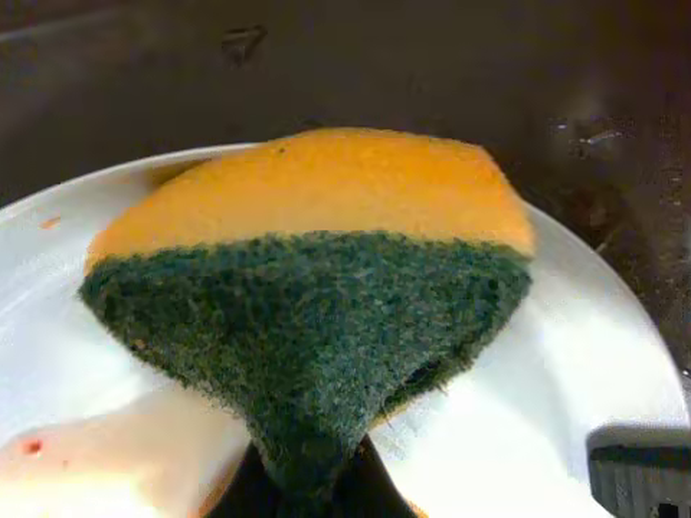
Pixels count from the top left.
<question>So how far is the sponge at <314, 274> from the surface at <626, 452>? Answer in millimetres. Roughly is fine. Just the number.</question>
<answer>101</answer>
<question>Please tell me the depth of the sponge at <314, 274> as seen from the camera. Answer in millimetres. Roughly is fine. Just the number.</question>
<answer>61</answer>
<question>I'm checking: the surface at <638, 30> further than 170 mm from the camera? Yes or no?</question>
<answer>No</answer>
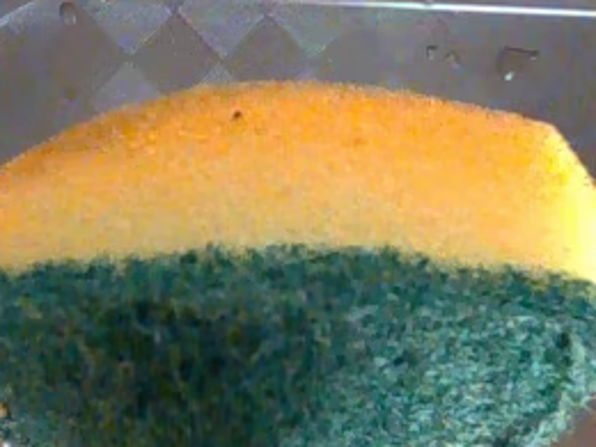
<question>So how far is the surface at <390, 42> from the yellow-green sponge at <267, 338>? Answer in millimetres. Roughly is fine. Just the number.</question>
<answer>107</answer>
<question>Please tell me the depth of the yellow-green sponge at <267, 338> as seen from the camera. Answer in millimetres. Roughly is fine. Just the number.</question>
<answer>62</answer>
<question>I'm checking: the surface at <422, 319> further than 26 mm from the camera? Yes or no?</question>
<answer>Yes</answer>
